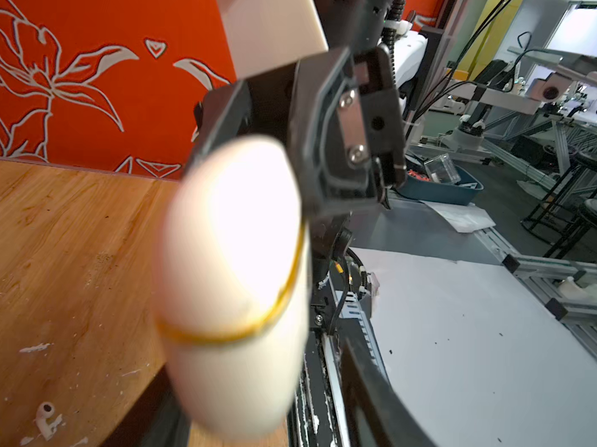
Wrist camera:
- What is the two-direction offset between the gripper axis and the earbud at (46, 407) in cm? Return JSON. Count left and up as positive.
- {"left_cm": 21.7, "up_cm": -22.0}
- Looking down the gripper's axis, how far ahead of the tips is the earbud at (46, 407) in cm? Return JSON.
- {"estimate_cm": 9.9}
